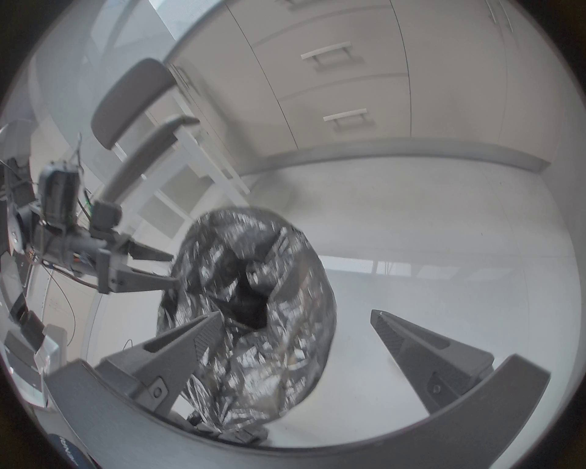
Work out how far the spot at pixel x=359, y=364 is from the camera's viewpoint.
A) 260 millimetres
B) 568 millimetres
A

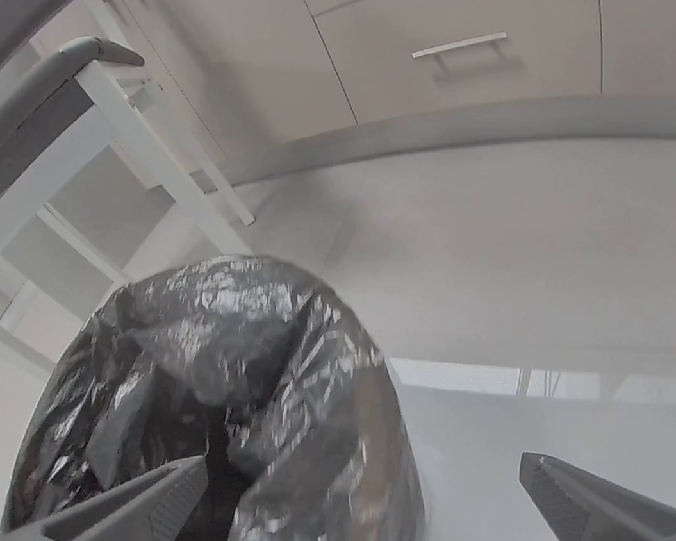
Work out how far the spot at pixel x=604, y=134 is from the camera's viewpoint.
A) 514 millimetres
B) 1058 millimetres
A

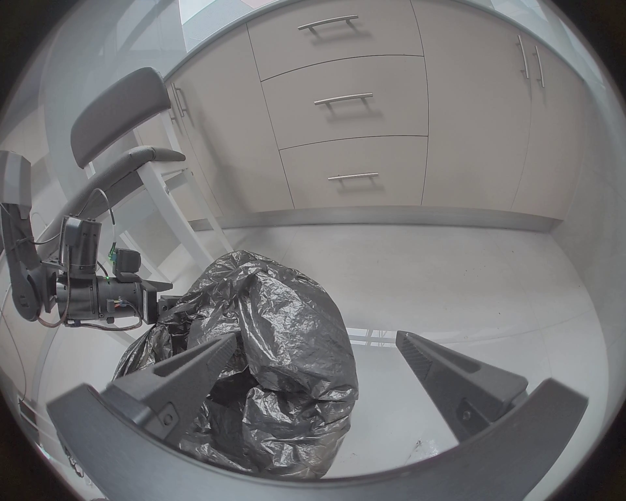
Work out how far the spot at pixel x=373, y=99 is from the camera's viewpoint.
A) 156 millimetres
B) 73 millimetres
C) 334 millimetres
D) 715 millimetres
C

